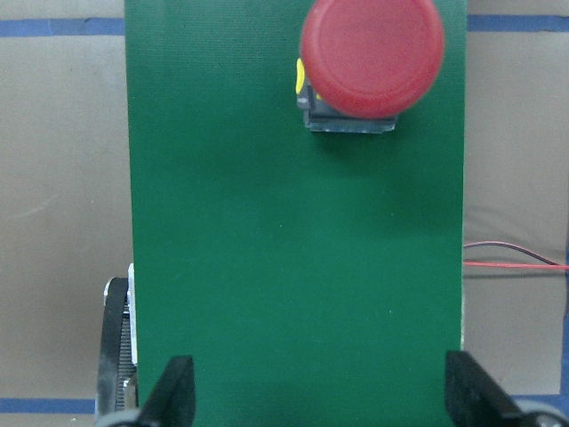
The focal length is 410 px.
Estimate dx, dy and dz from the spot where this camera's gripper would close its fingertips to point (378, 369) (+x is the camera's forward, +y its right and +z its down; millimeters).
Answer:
(29, 30, 14)

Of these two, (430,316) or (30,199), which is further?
(30,199)

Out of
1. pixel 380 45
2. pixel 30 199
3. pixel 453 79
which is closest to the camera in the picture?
pixel 380 45

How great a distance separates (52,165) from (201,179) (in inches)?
5.21

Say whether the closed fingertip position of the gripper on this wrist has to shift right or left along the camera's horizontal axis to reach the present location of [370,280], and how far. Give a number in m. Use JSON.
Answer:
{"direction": "right", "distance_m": 0.026}

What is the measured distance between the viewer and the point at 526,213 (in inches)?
10.07

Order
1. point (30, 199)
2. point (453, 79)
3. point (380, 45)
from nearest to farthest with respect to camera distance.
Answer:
point (380, 45)
point (453, 79)
point (30, 199)

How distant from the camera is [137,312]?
18.7cm

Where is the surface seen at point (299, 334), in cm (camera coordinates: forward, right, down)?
(18.8, 0.6, 5.5)

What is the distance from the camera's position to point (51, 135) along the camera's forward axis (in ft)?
0.84

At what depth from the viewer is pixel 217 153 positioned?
0.18 metres

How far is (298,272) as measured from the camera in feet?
0.61

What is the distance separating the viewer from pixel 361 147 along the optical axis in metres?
0.18

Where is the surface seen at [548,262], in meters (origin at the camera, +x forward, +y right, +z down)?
(0.257, 0.164, 0.031)

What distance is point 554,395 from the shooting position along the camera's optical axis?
0.862 feet

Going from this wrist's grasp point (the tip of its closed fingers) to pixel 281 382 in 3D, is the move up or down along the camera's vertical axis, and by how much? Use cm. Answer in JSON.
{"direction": "down", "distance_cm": 2.0}

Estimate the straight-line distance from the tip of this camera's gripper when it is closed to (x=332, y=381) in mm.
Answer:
37

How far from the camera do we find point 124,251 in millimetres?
260

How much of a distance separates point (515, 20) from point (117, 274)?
0.29 metres

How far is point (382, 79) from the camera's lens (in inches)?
5.26

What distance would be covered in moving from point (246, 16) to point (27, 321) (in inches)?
9.10

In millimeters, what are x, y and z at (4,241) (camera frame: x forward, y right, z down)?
(261, -178, 18)

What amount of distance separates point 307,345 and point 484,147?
0.16m

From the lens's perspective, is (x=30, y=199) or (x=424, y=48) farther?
(x=30, y=199)

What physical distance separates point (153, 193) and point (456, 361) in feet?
0.45

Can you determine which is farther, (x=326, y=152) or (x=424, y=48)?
(x=326, y=152)

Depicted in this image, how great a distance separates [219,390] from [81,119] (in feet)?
0.59
